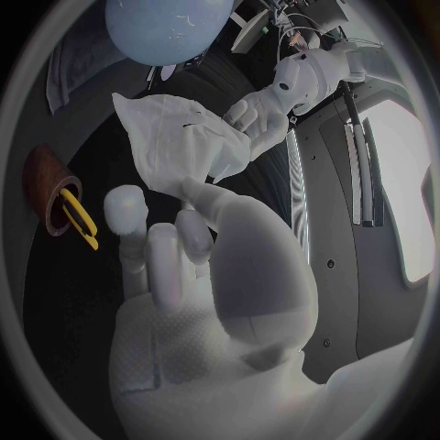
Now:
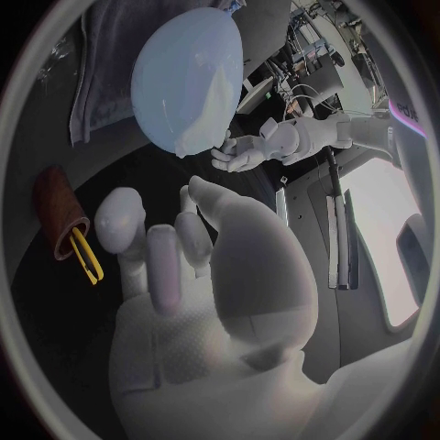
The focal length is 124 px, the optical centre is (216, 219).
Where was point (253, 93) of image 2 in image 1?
[247, 28]
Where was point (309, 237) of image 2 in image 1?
[323, 180]
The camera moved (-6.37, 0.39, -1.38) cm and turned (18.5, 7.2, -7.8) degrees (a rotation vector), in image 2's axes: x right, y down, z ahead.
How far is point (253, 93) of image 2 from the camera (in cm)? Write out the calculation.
In image 1: (247, 28)
Lens distortion: too large to triangulate
Estimated depth ≈ 109.5 cm
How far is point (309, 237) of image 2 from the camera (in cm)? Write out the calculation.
In image 1: (323, 180)
Lens distortion: too large to triangulate
Estimated depth ≈ 162.6 cm
